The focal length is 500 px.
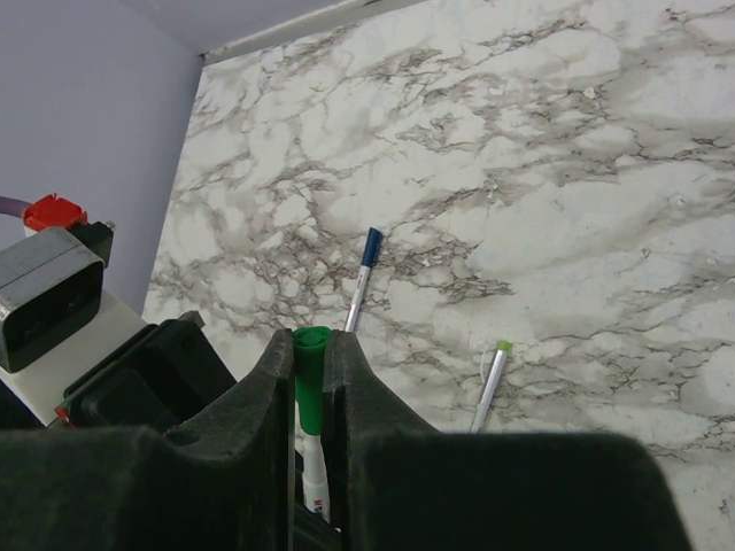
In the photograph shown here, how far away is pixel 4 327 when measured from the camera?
154 mm

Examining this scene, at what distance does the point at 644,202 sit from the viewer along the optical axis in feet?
1.303

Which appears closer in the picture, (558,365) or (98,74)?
(558,365)

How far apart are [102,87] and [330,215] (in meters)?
0.424

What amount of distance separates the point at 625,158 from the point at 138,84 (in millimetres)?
689

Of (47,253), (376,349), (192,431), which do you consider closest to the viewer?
(192,431)

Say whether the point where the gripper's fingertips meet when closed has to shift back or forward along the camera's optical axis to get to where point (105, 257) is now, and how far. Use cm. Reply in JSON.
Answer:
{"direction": "forward", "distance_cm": 5.4}

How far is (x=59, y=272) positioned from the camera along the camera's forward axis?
0.556 feet

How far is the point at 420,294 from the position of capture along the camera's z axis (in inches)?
19.07

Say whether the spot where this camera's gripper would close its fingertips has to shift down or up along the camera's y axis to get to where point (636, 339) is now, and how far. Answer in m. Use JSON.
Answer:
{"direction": "down", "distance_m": 0.028}

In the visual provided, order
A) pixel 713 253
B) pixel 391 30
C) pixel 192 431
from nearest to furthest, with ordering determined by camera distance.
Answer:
pixel 192 431, pixel 713 253, pixel 391 30

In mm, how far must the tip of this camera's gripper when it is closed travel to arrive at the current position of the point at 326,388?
51

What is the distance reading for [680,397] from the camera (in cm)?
35.6

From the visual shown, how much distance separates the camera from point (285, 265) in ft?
1.936

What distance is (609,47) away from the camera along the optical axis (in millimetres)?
441

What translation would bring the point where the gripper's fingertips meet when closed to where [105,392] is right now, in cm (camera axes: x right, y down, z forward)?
(-8.7, 2.6, 3.8)

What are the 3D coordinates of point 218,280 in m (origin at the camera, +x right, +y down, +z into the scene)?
(-0.198, 0.007, 0.651)

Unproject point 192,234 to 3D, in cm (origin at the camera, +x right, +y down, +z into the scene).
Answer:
(-25.3, -5.9, 70.5)

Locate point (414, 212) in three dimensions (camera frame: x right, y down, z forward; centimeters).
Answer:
(4.6, -6.3, 51.0)

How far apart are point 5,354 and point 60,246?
42mm

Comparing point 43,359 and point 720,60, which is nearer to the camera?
point 43,359

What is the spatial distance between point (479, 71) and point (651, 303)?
278 mm

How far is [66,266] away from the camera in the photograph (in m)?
0.172

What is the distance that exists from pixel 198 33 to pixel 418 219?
20.94 inches

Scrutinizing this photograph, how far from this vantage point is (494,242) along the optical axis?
1.495 feet

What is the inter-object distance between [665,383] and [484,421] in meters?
0.137

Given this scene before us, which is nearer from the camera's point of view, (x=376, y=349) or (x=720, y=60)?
(x=720, y=60)
